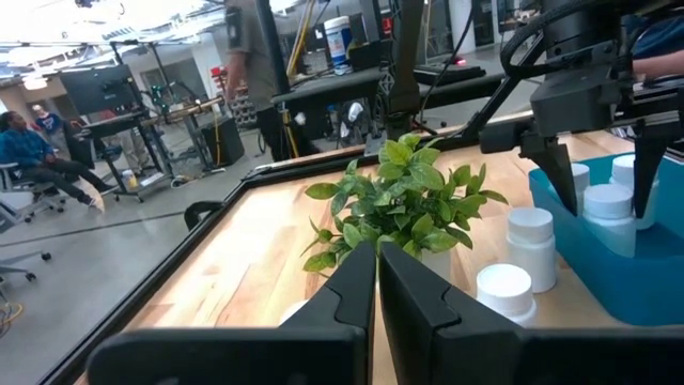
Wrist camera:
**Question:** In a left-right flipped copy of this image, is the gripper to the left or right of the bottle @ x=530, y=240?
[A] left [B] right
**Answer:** B

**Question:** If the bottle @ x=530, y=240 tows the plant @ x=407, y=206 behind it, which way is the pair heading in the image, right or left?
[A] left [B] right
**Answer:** B

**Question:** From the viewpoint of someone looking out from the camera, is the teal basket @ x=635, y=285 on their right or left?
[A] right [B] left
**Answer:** A

